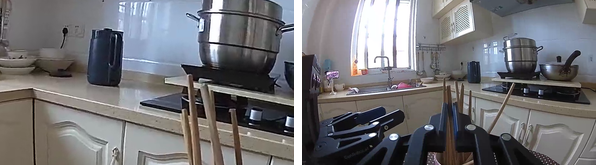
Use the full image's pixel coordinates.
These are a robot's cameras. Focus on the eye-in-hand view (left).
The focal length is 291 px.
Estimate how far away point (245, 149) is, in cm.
64.4
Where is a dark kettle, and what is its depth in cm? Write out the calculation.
Position in the image: (105, 57)
Edges: (88, 55), (122, 58)
Size in pixels = √((122 - 88)² + (58 - 55)²) = 34 px
True size ≈ 13.9 cm
Distance from the camera = focal length · true size / size in pixels = 291 · 13.9 / 34 = 119.0 cm
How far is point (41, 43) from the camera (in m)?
1.597
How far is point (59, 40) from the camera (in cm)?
165.3
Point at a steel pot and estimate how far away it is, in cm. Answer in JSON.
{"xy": [242, 33], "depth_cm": 80.3}
